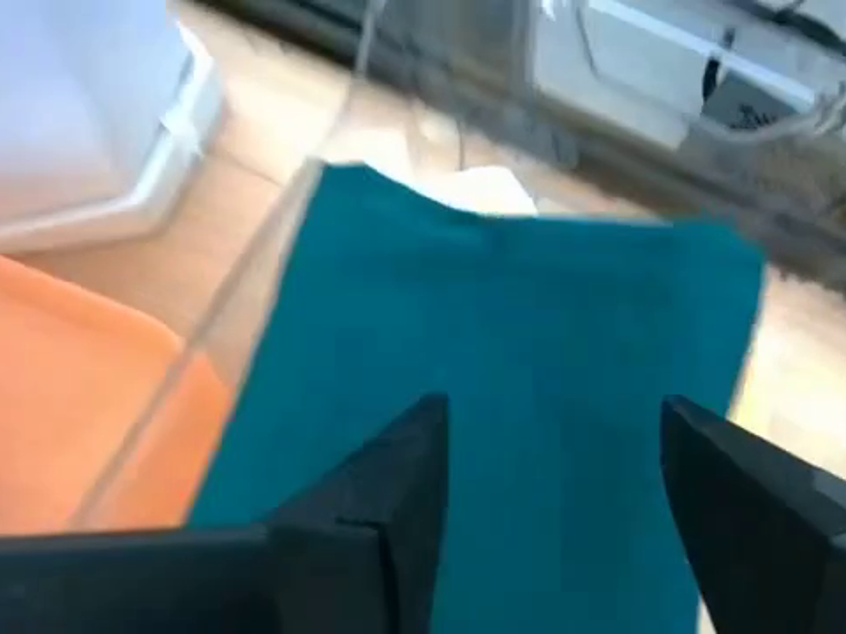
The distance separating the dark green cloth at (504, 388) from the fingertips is 6.7 cm.
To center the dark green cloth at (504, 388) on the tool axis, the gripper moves 1.1 cm left and 2.6 cm down.
